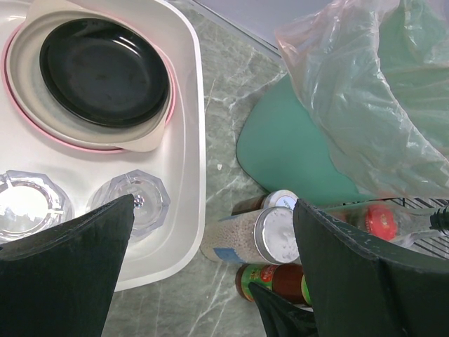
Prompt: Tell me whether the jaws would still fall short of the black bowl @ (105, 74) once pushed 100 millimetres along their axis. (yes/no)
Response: yes

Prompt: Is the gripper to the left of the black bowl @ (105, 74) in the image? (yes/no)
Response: no

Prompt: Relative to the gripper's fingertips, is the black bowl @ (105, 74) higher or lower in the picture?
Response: higher

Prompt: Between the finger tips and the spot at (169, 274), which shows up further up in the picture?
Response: the finger tips

